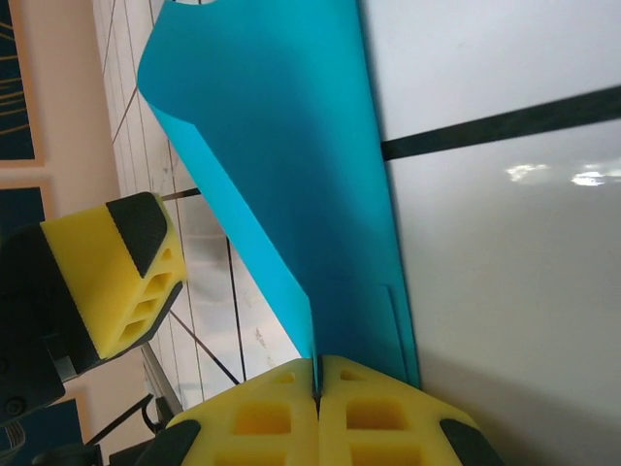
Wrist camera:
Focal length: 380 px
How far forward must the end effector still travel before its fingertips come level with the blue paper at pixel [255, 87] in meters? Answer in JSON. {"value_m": 0.023}
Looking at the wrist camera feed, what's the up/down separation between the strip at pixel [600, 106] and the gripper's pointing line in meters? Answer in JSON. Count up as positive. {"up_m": 0.066}
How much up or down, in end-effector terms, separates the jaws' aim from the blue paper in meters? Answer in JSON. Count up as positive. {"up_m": 0.064}
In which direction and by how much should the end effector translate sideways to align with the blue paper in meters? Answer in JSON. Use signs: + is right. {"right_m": -0.014}
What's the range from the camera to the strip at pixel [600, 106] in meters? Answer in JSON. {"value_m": 0.047}
